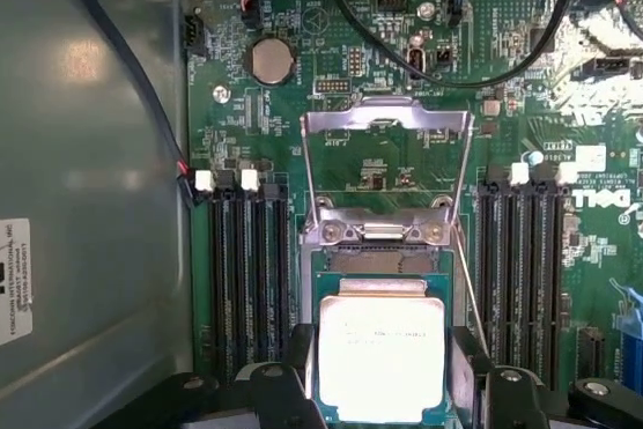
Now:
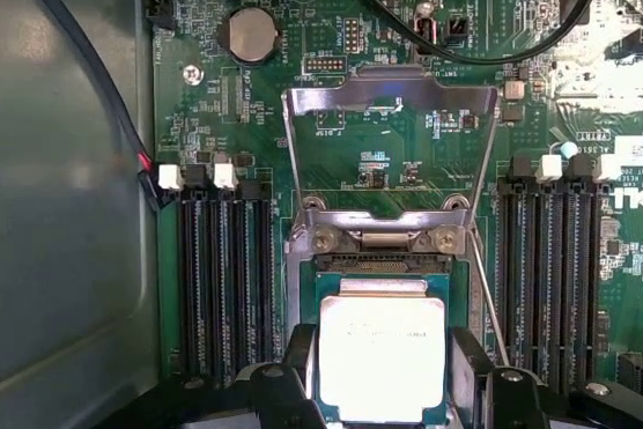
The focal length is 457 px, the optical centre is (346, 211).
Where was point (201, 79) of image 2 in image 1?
[229, 97]
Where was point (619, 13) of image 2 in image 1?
[580, 43]
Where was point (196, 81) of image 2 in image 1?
[224, 99]
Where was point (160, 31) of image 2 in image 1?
[193, 57]
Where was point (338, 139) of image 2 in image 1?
[343, 148]
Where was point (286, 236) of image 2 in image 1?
[300, 230]
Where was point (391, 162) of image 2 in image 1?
[388, 167]
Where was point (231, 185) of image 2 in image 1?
[255, 187]
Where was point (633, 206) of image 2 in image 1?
[591, 205]
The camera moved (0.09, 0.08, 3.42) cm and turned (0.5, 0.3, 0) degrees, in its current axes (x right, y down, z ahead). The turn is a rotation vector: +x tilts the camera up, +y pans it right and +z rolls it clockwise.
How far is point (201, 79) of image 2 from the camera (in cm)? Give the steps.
In image 1: (229, 97)
Lens distortion: small
Corrected for the turn = (229, 97) rotated by (-0.5, -0.3, 0) degrees = (227, 101)
Shift in x = 227 - 201 = 26 px
Pixels from centre = 227 - 346 = -119 px
Depth = (focal length * move right - pixels from centre * move ahead) / shift = (457 * 0.09 - (-119) * 3.42) / 26 = (41.13 - (-406.98)) / 26 = 448.11 / 26 = 17.2 cm
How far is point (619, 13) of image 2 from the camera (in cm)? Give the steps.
In image 1: (580, 43)
Lens distortion: small
Corrected for the turn = (580, 43) rotated by (-0.5, -0.3, 0) degrees = (576, 48)
Shift in x = 576 - 619 = -43 px
Pixels from centre = 576 - 346 = 230 px
Depth = (focal length * move right - pixels from centre * move ahead) / shift = (457 * 0.09 - 230 * 3.42) / (-43) = (41.13 - 786.6) / (-43) = -745.47 / (-43) = 17.3 cm
